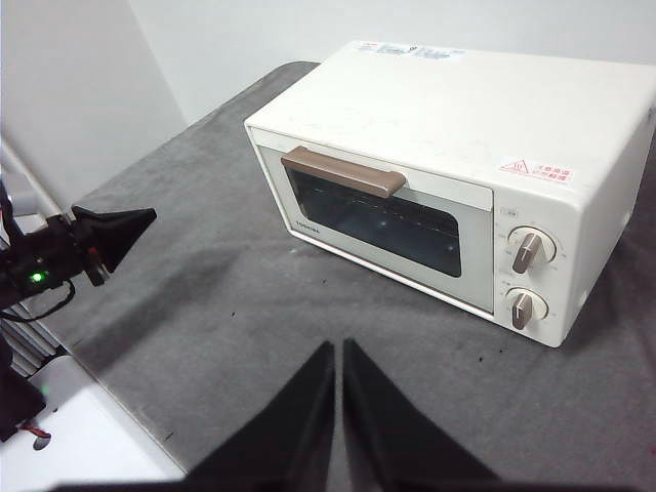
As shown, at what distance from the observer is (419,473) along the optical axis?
67mm

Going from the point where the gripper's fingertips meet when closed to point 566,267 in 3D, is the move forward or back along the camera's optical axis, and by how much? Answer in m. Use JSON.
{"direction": "forward", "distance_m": 0.236}

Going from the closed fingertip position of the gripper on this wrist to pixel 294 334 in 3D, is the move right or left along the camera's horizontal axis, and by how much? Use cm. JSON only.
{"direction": "left", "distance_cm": 5.0}

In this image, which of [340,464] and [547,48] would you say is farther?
[547,48]

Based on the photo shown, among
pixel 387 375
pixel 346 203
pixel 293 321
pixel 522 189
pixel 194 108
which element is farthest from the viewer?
pixel 194 108

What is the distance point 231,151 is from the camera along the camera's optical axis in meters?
0.88

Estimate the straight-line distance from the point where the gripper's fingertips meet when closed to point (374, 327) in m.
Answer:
0.41

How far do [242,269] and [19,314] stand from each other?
331 mm

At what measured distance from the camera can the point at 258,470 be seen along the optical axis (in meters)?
0.07

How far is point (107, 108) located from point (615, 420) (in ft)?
5.09

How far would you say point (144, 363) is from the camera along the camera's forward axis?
1.846 feet

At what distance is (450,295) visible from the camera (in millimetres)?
499

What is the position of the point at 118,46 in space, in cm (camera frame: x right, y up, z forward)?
(-66.4, 60.4, 141.6)

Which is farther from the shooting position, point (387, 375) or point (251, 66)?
point (251, 66)

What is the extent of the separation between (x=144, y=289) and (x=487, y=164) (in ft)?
1.66

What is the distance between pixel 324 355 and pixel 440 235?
1.140ft

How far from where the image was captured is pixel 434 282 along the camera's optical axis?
1.649 ft

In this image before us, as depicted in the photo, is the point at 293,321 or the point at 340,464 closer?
the point at 340,464

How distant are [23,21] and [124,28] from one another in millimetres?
271

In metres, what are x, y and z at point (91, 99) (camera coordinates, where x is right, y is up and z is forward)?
(-0.752, 0.445, 1.428)

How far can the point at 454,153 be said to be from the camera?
39.1 centimetres

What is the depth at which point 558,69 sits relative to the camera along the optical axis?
444mm

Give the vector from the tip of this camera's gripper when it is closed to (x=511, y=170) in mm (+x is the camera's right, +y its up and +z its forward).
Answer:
(134, 87, 234)

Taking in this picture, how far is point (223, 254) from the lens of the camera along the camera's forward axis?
675mm

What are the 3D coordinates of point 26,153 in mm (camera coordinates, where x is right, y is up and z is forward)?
(-913, 269, 1366)

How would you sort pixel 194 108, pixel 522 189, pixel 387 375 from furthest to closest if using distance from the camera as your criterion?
pixel 194 108, pixel 387 375, pixel 522 189

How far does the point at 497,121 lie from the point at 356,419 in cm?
36.9
